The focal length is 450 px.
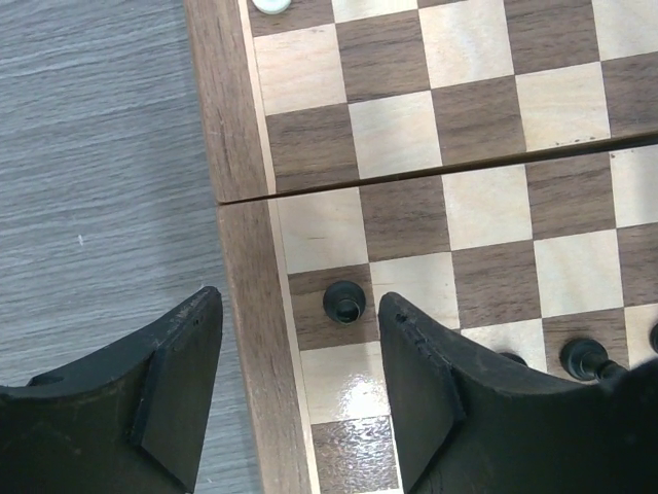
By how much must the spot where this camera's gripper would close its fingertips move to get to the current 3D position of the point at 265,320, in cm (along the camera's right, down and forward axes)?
(-1.4, 0.9, 1.8)

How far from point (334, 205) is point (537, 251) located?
0.08 metres

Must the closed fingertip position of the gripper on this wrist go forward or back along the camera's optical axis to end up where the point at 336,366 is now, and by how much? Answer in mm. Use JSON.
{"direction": "forward", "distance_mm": 20}

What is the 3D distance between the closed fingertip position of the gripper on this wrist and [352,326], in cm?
2.9

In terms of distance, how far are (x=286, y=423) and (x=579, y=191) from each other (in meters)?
0.14

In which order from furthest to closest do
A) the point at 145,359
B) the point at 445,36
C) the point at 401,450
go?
the point at 445,36 > the point at 401,450 > the point at 145,359

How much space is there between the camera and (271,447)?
0.17 meters

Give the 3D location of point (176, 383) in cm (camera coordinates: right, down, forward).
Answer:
(-3.4, 3.0, 9.5)

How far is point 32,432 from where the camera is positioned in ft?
0.16

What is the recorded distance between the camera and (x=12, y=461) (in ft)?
0.15

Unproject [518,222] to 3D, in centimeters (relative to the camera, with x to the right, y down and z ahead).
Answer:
(6.9, -0.9, 16.7)

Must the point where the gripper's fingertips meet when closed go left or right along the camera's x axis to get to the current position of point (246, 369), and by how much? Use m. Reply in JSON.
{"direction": "left", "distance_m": 0.022}

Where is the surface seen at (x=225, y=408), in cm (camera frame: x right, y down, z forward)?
(-4.6, 7.2, 19.6)

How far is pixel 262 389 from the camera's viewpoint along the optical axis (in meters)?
0.17

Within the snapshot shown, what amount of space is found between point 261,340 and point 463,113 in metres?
0.11

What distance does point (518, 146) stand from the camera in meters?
0.17

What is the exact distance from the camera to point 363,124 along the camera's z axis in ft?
0.54

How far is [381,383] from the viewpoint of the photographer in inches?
6.68

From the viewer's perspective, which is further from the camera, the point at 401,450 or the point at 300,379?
the point at 300,379

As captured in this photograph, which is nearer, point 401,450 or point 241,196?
point 401,450

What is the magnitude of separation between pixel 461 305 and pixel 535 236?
3.7 centimetres

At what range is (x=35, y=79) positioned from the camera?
18.6 centimetres

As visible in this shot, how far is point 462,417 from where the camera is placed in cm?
7.1

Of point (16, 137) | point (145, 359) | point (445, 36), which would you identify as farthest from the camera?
point (16, 137)

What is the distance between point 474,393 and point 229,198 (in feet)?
0.40

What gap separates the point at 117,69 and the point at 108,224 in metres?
0.07

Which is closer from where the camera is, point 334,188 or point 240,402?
point 334,188
